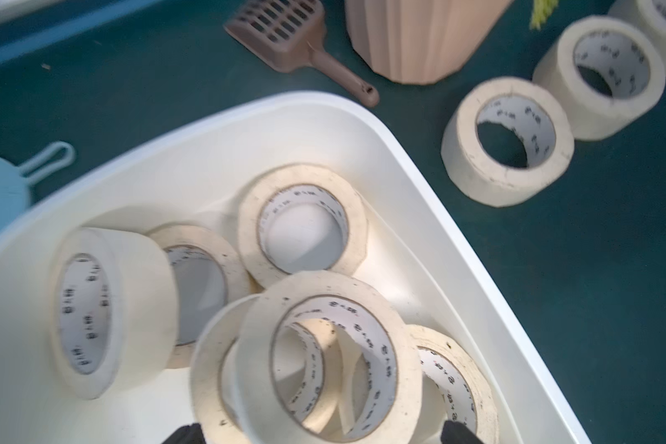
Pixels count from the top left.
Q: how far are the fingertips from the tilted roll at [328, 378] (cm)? approx. 13.1 cm
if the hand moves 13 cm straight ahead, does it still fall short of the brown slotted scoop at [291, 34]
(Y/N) Y
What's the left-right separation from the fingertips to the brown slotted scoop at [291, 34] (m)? 0.035 m to the left
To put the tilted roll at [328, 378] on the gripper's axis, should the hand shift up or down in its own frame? down
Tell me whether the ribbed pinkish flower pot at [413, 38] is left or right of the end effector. right
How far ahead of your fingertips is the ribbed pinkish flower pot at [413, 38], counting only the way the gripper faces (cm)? approx. 25.2 cm
